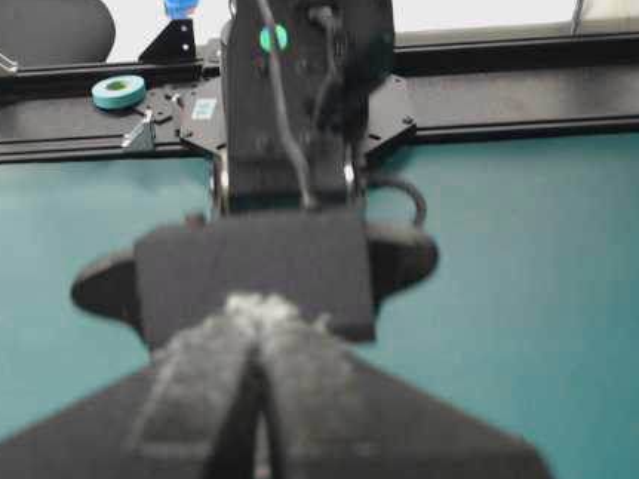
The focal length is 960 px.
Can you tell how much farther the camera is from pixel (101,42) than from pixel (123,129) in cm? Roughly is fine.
Around 61 cm, I think.
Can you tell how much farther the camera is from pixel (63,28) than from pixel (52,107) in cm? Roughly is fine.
Around 53 cm, I think.
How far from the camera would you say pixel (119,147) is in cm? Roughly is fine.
Its depth is about 74 cm.
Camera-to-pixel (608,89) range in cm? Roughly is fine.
About 79 cm from the camera.
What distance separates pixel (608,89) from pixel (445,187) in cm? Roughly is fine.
They're about 19 cm apart.
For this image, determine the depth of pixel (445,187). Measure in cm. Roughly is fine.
About 69 cm.
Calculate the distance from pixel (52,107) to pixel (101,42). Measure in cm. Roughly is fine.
Around 59 cm, point to point.
